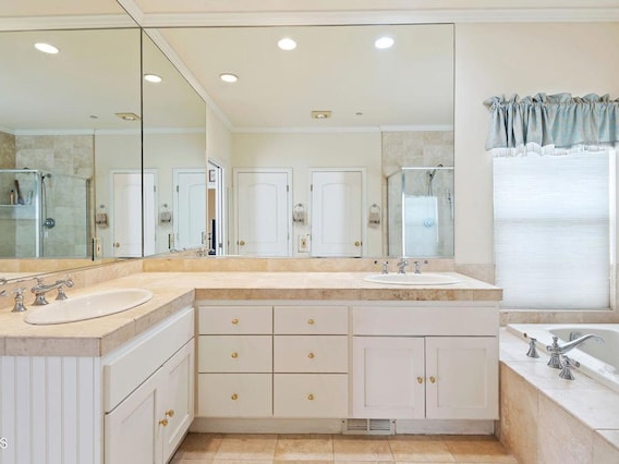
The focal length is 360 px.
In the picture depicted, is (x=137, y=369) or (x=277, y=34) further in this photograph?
(x=277, y=34)

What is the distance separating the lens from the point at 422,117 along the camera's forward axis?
8.03 ft

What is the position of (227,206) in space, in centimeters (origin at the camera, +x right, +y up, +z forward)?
(-57, 18, 249)

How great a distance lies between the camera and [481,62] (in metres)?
2.43

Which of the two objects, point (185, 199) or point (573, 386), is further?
point (185, 199)

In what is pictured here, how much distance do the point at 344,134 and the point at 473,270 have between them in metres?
1.28

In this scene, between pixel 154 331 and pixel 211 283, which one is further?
pixel 211 283

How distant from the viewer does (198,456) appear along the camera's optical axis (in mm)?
1829

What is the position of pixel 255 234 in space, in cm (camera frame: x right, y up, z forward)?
(-38, -2, 249)

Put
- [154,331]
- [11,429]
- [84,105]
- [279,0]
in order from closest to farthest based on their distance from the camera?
[11,429], [154,331], [84,105], [279,0]

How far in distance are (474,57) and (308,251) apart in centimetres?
174

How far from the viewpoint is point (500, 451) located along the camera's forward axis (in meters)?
1.86

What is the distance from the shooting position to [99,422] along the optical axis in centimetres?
110

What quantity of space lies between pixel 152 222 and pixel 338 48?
5.69 feet

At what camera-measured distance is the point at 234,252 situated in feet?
8.23

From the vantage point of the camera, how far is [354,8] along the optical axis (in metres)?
2.34

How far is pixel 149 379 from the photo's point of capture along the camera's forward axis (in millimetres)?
1410

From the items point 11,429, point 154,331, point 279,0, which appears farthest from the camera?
point 279,0

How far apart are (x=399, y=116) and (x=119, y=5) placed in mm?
1897

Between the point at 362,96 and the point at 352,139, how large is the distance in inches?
12.4

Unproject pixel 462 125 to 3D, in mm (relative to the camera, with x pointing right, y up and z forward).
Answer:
(1046, 726, 2439)

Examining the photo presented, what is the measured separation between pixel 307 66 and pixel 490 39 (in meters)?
1.25

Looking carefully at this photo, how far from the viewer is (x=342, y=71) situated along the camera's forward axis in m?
2.47
